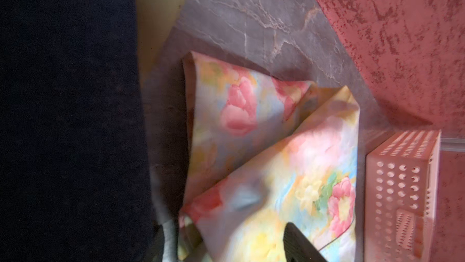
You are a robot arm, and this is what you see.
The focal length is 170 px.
Distance from the claw tips to the pink perforated basket at (402, 168) is estimated at 369 millimetres.
